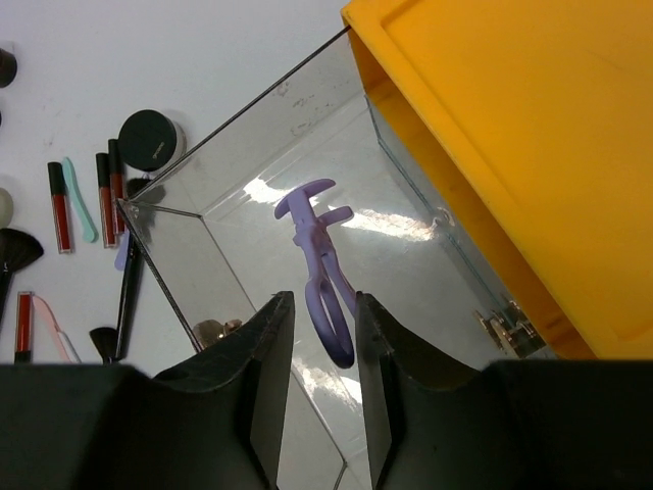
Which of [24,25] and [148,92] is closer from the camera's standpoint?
[148,92]

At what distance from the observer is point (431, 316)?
14.04 inches

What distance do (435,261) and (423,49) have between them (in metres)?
0.24

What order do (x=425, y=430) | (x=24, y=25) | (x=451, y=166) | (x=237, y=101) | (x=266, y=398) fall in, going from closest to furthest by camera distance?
(x=425, y=430)
(x=266, y=398)
(x=451, y=166)
(x=237, y=101)
(x=24, y=25)

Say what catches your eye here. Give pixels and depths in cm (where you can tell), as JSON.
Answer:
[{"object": "purple eyelash curler", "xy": [316, 239]}, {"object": "orange-topped box", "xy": [511, 124], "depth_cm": 13.4}]

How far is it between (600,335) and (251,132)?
0.502 ft

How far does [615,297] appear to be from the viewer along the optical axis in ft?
0.40

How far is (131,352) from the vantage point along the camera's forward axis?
1.366ft

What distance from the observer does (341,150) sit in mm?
385

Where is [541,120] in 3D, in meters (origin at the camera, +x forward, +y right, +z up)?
(0.133, 0.073, 0.041)

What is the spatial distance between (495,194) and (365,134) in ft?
0.86

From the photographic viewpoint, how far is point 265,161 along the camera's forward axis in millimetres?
215

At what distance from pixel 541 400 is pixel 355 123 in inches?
7.97

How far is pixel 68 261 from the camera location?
1.445 ft

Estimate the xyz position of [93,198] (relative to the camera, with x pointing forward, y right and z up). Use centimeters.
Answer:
(44.0, -25.3, 4.9)

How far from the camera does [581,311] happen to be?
4.92 inches

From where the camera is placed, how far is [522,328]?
0.734ft

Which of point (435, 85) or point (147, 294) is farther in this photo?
point (147, 294)
